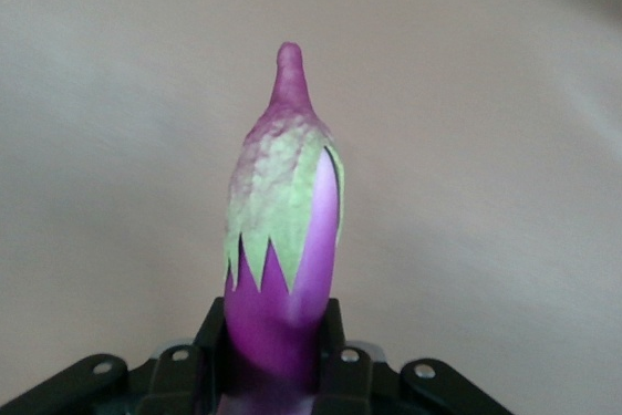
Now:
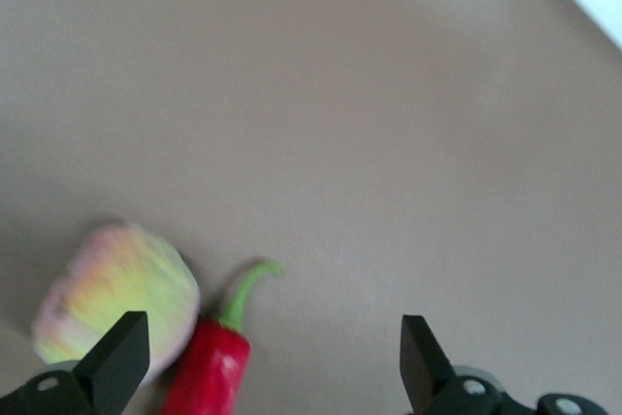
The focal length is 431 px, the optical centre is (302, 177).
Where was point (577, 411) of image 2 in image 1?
on the gripper
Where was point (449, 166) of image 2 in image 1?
out of view
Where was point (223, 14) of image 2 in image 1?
[569, 307]
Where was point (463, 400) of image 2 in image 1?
on the gripper
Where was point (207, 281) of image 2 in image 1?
out of view
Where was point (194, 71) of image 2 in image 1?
[553, 366]
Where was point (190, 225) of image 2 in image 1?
out of view
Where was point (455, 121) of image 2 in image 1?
out of view
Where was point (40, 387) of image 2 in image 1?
on the gripper
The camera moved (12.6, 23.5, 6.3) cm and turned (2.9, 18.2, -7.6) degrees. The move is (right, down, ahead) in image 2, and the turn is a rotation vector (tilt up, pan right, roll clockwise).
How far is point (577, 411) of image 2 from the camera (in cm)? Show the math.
In image 1: it moves with the camera, so can't triangulate
Depth by eye ≈ 9.3 cm
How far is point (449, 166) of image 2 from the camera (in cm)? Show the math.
In image 1: out of view, so can't triangulate
Depth by eye ≈ 33.9 cm
